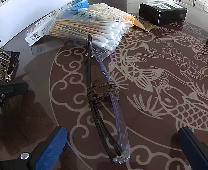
**Question:** which is deeper the black rectangular box at (162, 10) or the white board at (33, 6)
Answer in a sentence.
**Answer:** That's the white board.

**Question:** which is deeper pixel (132, 128) or pixel (132, 59)
Answer in a sentence.
**Answer:** That's pixel (132, 59).

**Question:** which is deeper pixel (146, 96) or pixel (32, 8)
Answer in a sentence.
**Answer:** That's pixel (32, 8).

